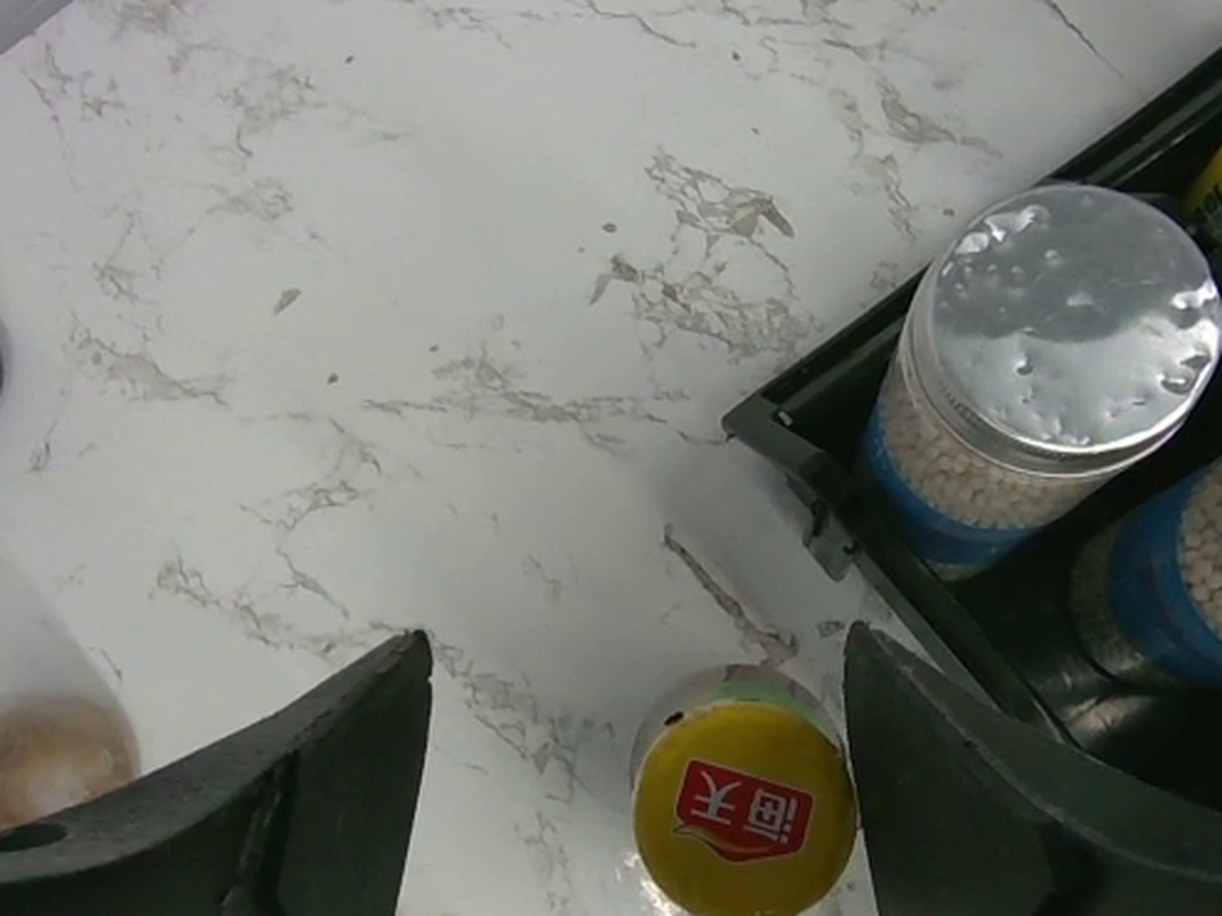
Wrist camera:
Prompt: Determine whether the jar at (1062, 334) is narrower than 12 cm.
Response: yep

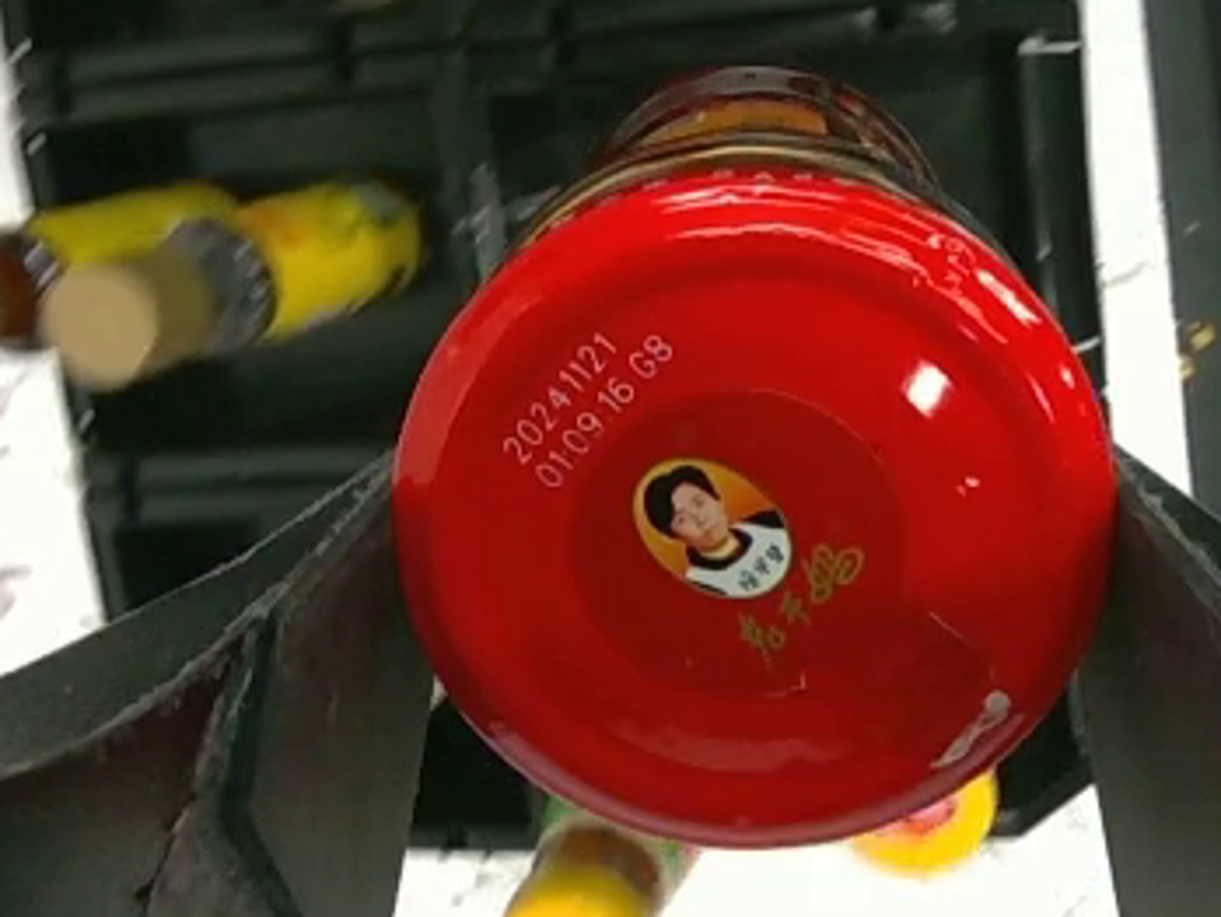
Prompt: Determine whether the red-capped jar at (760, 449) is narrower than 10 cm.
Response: yep

